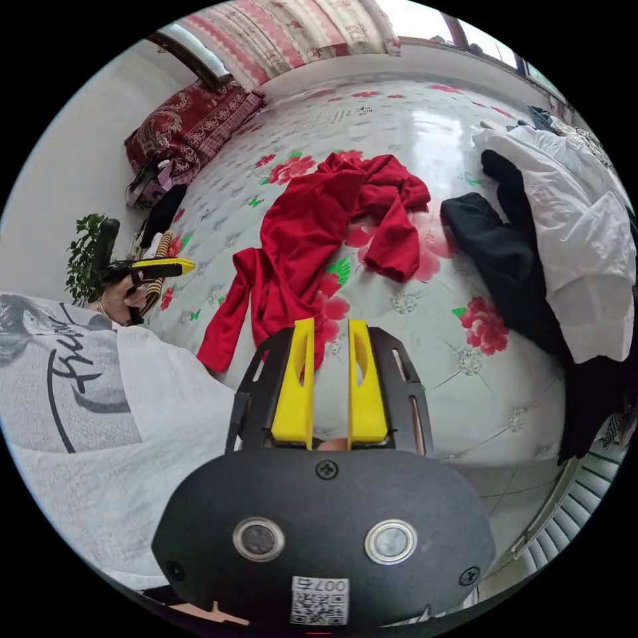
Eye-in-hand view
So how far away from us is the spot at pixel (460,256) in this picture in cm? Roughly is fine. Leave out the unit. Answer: 21
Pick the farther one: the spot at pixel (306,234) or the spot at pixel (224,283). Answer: spot at pixel (224,283)
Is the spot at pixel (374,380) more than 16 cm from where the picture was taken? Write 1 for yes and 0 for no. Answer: 0
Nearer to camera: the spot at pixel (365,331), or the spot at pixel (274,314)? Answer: spot at pixel (365,331)
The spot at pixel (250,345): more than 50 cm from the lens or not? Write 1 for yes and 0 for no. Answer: 0
